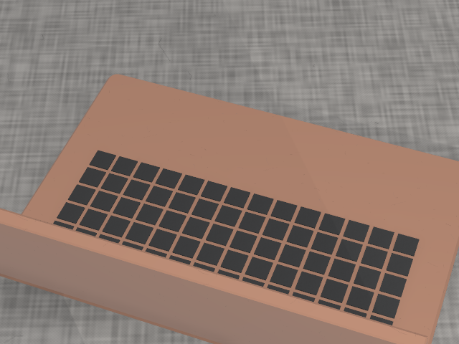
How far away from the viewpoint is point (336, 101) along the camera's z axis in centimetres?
87.1

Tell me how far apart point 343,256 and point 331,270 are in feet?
0.05

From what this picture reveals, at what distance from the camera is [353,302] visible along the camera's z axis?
2.375 ft

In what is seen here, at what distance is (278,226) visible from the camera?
76.9cm

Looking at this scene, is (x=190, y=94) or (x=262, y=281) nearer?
(x=262, y=281)

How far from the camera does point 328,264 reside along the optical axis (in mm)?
747

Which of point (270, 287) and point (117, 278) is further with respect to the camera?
point (270, 287)

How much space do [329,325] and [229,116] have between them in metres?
0.36

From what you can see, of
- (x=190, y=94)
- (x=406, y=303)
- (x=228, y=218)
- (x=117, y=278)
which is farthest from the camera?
(x=190, y=94)

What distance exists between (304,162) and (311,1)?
212mm

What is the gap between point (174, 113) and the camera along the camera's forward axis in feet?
2.78

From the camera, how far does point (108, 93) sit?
0.86 meters

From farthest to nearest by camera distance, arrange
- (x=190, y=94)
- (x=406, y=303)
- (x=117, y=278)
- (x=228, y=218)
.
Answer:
1. (x=190, y=94)
2. (x=228, y=218)
3. (x=406, y=303)
4. (x=117, y=278)

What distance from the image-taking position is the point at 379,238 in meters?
0.76

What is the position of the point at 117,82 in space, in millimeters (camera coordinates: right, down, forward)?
(-96, -77, 873)

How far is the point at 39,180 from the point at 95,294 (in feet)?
0.54

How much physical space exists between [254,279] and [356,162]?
138mm

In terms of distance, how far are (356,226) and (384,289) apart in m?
0.06

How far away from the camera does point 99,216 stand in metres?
0.78

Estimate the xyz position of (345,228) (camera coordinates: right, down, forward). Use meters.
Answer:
(0.087, 0.043, 0.767)

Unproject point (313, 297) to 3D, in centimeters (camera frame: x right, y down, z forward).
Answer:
(5.9, 8.9, 72.8)

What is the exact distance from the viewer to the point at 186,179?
80.0cm

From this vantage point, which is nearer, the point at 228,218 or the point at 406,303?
the point at 406,303
